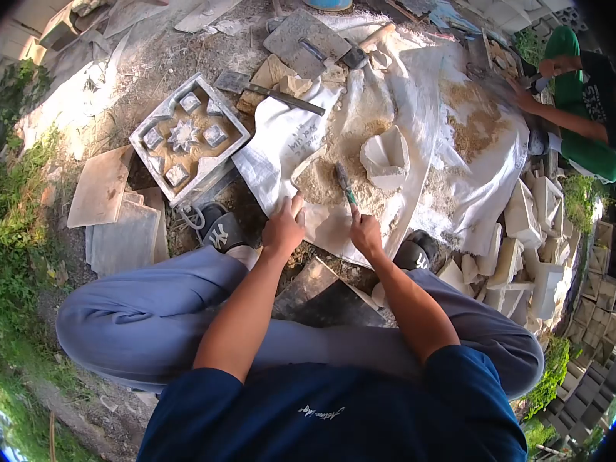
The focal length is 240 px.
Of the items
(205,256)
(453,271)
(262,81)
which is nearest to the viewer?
(205,256)

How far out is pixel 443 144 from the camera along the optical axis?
60.4 centimetres

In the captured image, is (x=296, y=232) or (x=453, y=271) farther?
(x=453, y=271)

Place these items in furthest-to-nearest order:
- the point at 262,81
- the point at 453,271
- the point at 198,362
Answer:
the point at 453,271 > the point at 262,81 > the point at 198,362

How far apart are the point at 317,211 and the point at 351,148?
0.20 metres

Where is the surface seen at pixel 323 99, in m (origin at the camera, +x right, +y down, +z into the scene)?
(0.042, -0.345, 0.555)

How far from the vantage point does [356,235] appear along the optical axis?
0.52 meters

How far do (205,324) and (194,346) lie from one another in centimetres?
5.1

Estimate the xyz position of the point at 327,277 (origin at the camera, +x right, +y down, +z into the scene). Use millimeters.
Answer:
(43, 101, 516)

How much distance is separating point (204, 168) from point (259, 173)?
126mm

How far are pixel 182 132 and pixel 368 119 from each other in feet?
1.62

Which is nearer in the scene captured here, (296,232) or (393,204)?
(296,232)

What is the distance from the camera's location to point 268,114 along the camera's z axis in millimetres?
511

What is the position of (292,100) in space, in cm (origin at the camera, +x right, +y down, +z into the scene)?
(-3.7, -33.0, 53.4)

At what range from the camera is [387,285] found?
457mm

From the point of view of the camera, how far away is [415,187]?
24.25 inches

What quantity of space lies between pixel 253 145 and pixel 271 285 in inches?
11.10

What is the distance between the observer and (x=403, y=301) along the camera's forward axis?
40.8 centimetres

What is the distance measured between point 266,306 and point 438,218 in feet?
1.85

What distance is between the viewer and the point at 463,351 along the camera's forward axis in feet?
0.84

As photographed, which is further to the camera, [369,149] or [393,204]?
[393,204]

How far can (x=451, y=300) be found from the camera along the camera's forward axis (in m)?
0.44

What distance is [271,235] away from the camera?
505 mm
